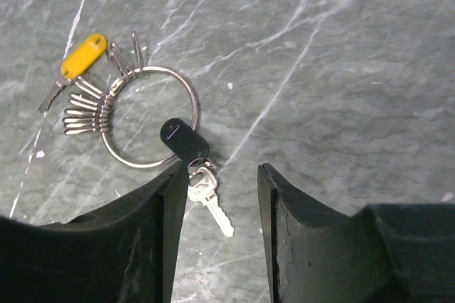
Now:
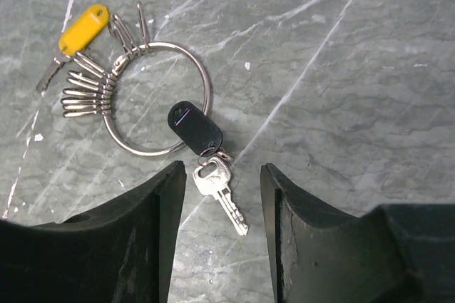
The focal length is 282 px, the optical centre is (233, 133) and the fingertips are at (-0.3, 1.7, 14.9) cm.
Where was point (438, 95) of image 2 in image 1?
[392, 107]
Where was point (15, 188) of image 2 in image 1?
[17, 202]
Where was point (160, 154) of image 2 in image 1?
[153, 166]
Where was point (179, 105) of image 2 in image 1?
[170, 121]
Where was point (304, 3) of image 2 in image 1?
[277, 31]
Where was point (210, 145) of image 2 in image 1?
[198, 156]
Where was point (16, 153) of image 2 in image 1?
[18, 169]
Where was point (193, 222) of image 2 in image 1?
[184, 226]
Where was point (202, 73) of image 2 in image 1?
[190, 93]
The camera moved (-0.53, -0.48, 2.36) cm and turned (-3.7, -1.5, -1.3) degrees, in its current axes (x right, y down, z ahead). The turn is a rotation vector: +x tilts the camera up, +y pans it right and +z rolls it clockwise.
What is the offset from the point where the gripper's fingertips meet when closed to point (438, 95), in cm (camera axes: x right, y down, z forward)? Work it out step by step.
In image 1: (392, 107)
Lens distortion: small
With the camera's turn undone = (392, 107) rotated by (3.7, 1.5, 1.3) degrees = (404, 92)
Disparity in x = 404 - 438 = -34 px
Pixels from centre = 404 - 233 = 171 px
Depth = (focal length × move right - pixels from centre × move ahead) / disparity = (282 × (-0.53) - 171 × 2.36) / (-34) = (-149.46 - 403.56) / (-34) = -553.02 / (-34) = 16.3 cm
Right of the camera ≈ 12.1 cm
Down from the camera ≈ -2.3 cm
From the fingertips = (right, down, depth) - fingertips = (12.1, -2.3, 16.3) - (-0.3, 1.7, 14.9) = (12.4, -4.0, 1.4) cm
Would closing now pinch that exact spot? no
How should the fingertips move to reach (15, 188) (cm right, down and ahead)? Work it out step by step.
In image 1: (17, 202)
Lens distortion: small
With the camera's turn undone = (17, 202) rotated by (3.7, 1.5, 1.3) degrees = (30, 177)
Disparity in x = 30 - 15 = 15 px
Pixels from centre = 30 - 233 = -203 px
Depth = (focal length × move right - pixels from centre × move ahead) / disparity = (282 × (-0.53) - (-203) × 2.36) / 15 = (-149.46 - (-479.08)) / 15 = 329.62 / 15 = 22.0 cm
Right of the camera ≈ -17.3 cm
Down from the camera ≈ 4.4 cm
From the fingertips = (right, down, depth) - fingertips = (-17.3, 4.4, 22.0) - (-0.3, 1.7, 14.9) = (-17.0, 2.7, 7.1) cm
Would closing now pinch that exact spot? no
